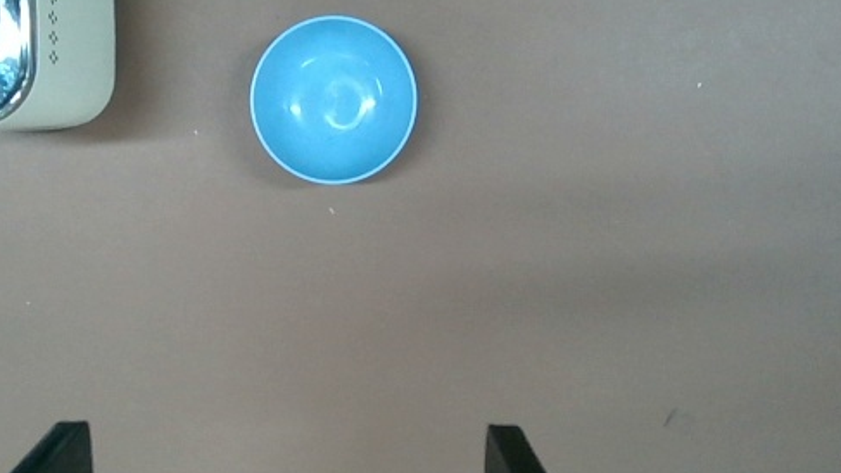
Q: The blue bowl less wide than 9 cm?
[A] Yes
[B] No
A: B
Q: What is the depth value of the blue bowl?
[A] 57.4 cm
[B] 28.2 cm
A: A
